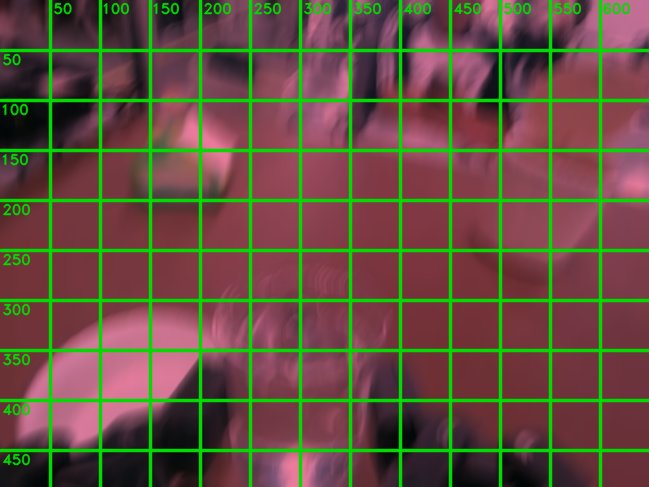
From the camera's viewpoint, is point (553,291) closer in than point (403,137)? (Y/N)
Y
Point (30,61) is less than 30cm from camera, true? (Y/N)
N
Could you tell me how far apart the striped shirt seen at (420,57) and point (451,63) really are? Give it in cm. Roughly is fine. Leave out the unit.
10
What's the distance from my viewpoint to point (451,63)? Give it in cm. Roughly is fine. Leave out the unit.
122
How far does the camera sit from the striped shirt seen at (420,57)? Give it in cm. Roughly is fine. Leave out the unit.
121
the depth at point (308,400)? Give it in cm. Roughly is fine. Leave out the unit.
12
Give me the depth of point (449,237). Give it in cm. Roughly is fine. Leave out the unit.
53
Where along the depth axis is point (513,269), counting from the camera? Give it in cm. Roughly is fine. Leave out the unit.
49
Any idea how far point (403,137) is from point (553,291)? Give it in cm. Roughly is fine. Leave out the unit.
82
